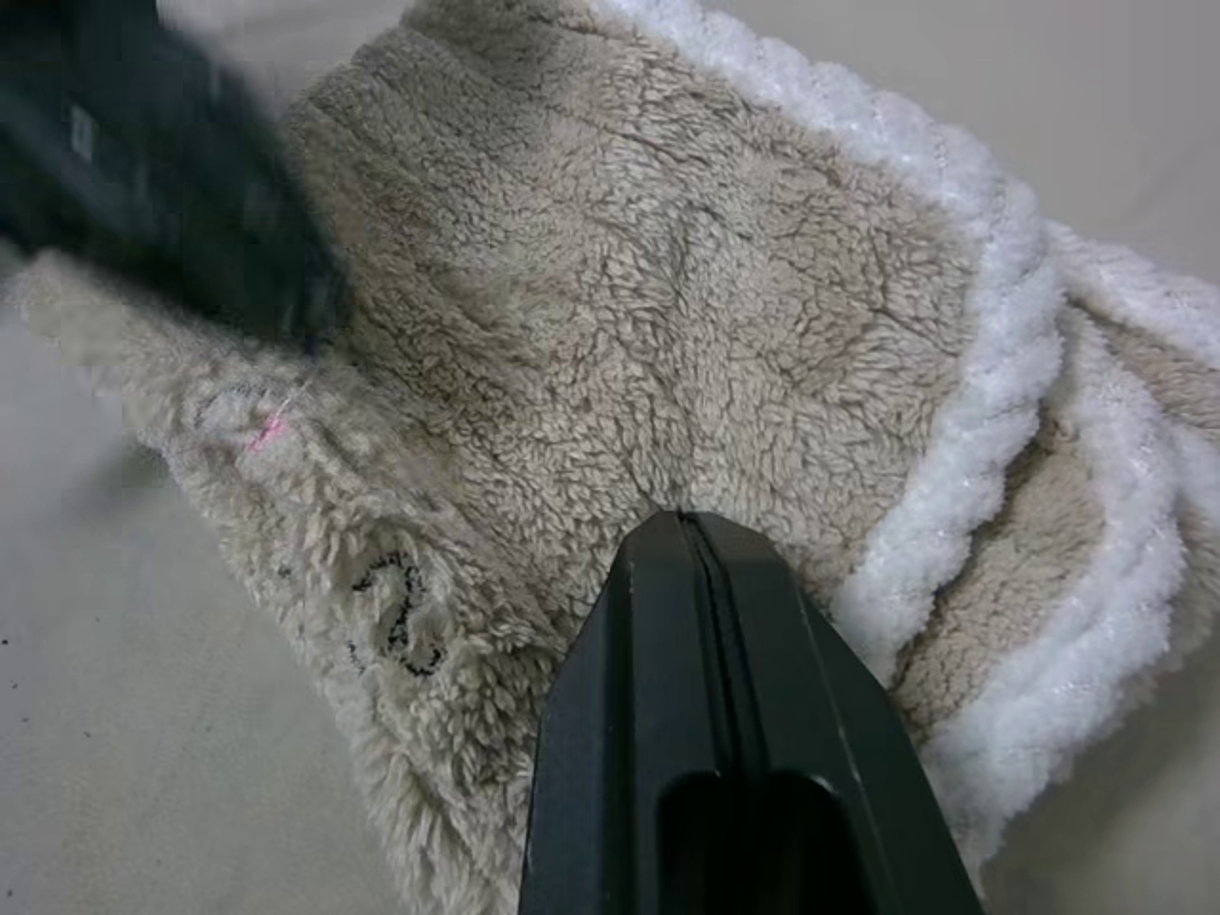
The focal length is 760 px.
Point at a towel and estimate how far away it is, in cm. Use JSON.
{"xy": [675, 267], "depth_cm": 11.0}
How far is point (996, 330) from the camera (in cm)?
9.3
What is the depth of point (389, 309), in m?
0.11
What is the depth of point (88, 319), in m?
0.10
